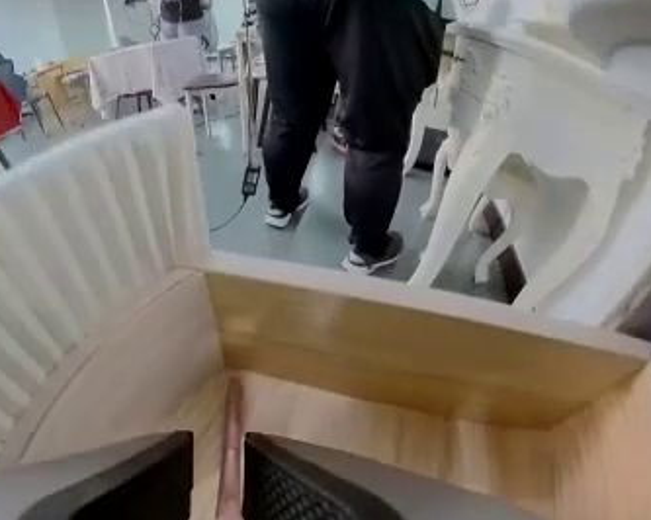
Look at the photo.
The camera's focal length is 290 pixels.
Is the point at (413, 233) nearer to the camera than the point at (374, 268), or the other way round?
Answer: point at (374, 268)
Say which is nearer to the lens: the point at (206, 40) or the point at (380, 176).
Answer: point at (380, 176)
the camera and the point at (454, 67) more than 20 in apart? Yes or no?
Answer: yes
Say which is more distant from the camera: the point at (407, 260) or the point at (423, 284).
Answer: point at (407, 260)
